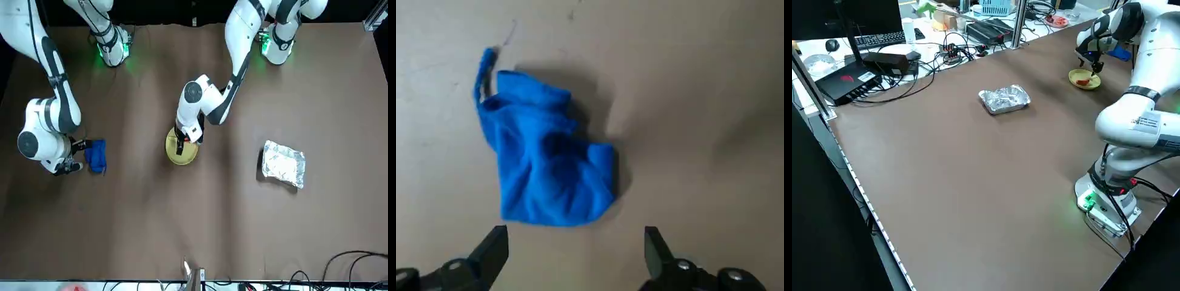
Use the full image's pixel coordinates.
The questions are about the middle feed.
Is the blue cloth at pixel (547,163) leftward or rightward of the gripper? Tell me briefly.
Left, I think.

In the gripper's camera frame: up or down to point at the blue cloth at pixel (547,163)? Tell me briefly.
Up from the camera's view.

